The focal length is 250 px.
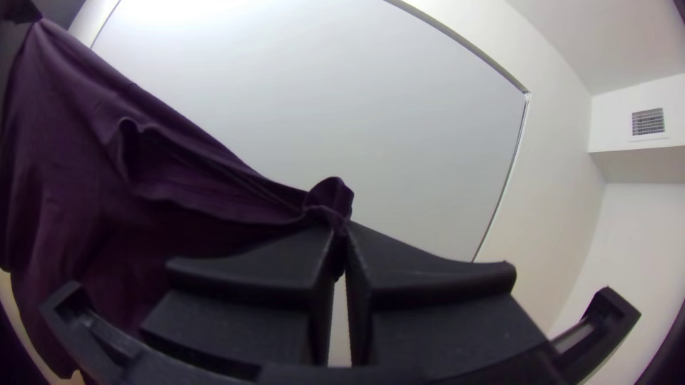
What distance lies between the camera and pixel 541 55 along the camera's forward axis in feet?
0.935

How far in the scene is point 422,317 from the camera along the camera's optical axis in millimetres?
37

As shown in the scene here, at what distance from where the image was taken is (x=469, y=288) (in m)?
0.037

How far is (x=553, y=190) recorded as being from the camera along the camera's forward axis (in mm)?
295

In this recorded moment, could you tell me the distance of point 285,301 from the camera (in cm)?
3.7

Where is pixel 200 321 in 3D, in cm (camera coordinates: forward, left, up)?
(3.1, 2.5, -2.8)

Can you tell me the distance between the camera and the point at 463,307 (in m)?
0.038

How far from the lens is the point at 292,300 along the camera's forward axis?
0.123ft

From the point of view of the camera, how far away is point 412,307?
3.8 cm

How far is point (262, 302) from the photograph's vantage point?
0.037m
